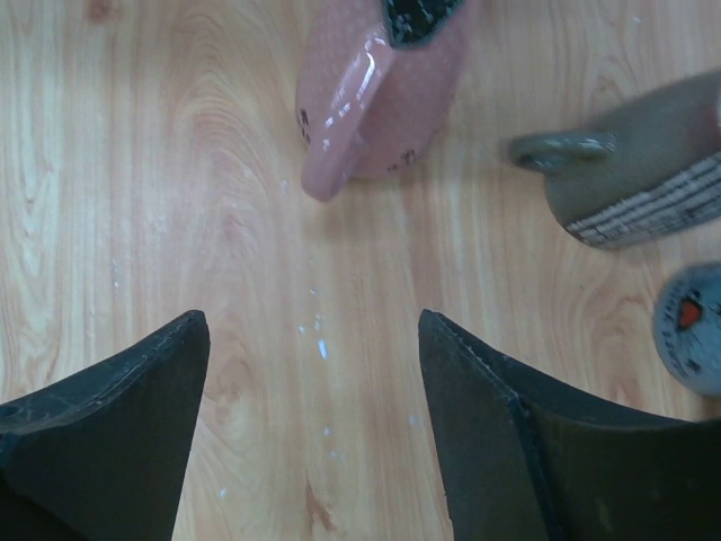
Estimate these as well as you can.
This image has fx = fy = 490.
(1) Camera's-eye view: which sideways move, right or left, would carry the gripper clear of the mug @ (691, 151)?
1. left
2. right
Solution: 1.
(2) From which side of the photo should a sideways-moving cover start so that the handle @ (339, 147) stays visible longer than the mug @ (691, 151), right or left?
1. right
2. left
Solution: 1.
